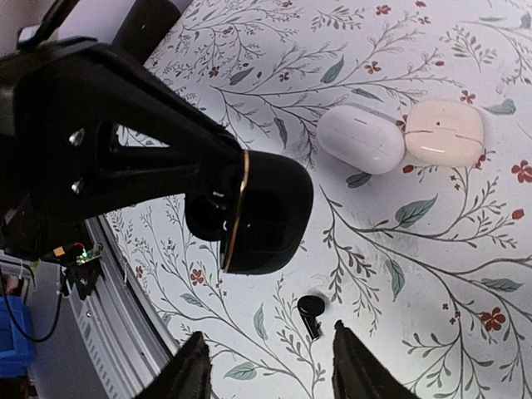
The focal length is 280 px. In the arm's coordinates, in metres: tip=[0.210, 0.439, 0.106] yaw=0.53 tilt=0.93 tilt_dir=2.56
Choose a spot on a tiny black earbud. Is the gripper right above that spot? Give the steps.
Tiny black earbud: pixel (311, 307)
Going straight down, the gripper lands at: (345, 319)
Error right in the image ≈ -0.021 m
Error up in the image ≈ 0.010 m
Image right, in the arm's axes = (cos(yaw), sin(yaw)) = (cos(0.53), sin(0.53)) = (0.863, 0.506)
Image up, in the arm's axes = (-sin(yaw), cos(yaw)) = (-0.506, 0.863)
Move = error right * image right + error up * image up = -0.021 * (0.863, 0.506) + 0.010 * (-0.506, 0.863) = (-0.023, -0.002) m
New position = tip + move = (0.210, 0.439) + (-0.023, -0.002) = (0.187, 0.437) m
Distance to move = sqrt((-0.023)^2 + (-0.002)^2) = 0.023 m
Lined up (within 0.02 m)? 0.023 >= 0.02, so no
